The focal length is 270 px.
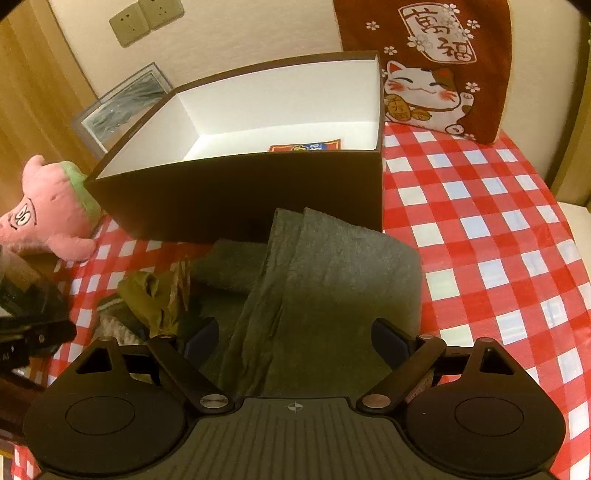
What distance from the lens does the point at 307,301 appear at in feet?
0.566

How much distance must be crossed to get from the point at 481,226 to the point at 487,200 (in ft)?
0.138

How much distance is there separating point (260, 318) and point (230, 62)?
54.4cm

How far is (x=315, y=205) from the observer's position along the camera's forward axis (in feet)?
0.684

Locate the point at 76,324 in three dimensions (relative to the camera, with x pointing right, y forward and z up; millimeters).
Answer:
(-308, 289, -97)

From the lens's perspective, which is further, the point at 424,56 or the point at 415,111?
the point at 415,111

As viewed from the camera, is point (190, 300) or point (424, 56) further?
point (424, 56)

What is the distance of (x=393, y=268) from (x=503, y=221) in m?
0.165

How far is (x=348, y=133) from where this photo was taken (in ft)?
1.196

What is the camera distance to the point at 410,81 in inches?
11.40

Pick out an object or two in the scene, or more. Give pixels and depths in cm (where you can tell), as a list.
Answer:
- red-and-white checked tablecloth [499, 240]: 22.1 cm
- folded grey-green towel [332, 281]: 17.5 cm
- red printed packet [307, 147]
- beckoning cat [427, 74]: 26.6 cm

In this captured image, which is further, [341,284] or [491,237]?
[491,237]

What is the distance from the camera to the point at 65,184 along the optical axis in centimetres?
31.3

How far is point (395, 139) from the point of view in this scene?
33.8 cm

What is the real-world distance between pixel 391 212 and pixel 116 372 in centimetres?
27.1

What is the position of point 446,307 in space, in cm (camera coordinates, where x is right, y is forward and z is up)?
(12.7, 20.5, -4.4)

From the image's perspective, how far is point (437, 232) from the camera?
246 millimetres

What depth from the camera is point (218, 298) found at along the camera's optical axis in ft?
0.692
